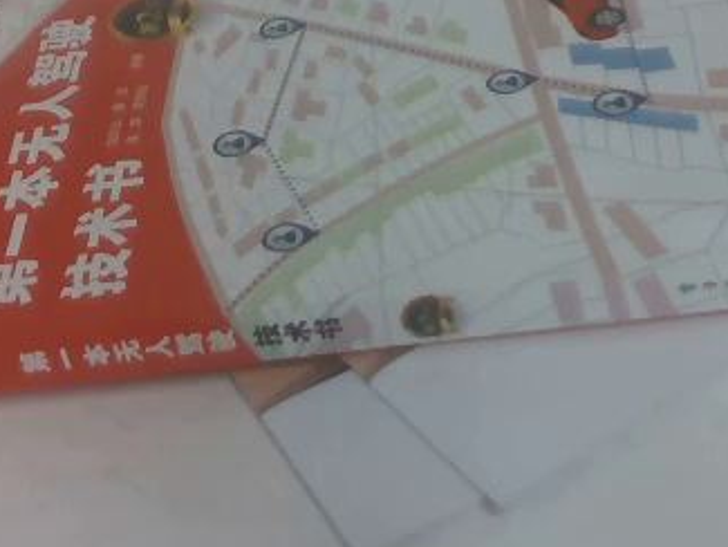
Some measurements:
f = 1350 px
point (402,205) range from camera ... 32.9 centimeters
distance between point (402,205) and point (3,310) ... 9.9 centimeters
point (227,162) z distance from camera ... 34.9 centimeters
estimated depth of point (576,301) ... 30.5 centimeters
